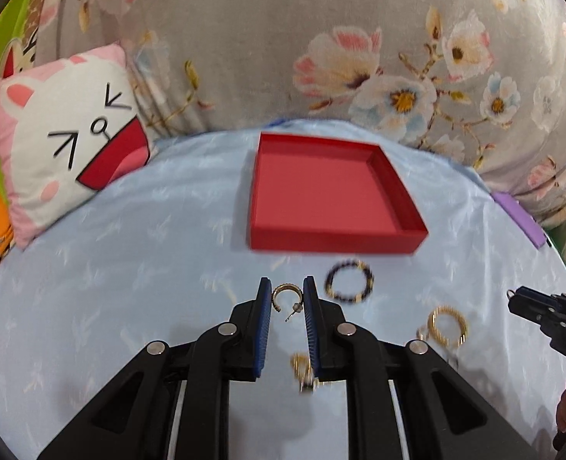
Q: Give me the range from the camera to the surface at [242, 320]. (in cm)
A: 8.3
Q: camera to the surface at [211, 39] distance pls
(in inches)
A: 13.6
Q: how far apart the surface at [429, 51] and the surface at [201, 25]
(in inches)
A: 18.8
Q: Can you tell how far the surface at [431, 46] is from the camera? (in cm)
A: 31.4
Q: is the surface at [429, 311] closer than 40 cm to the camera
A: yes
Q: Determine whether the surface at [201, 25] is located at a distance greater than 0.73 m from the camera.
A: no
